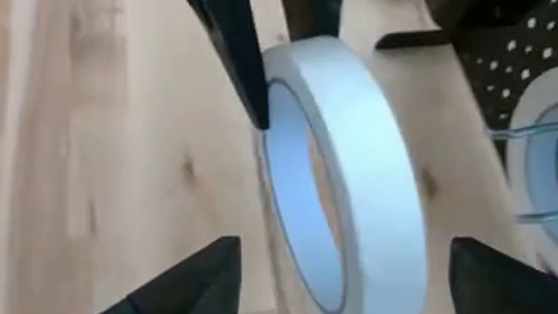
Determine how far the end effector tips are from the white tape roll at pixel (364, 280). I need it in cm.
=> 2.3
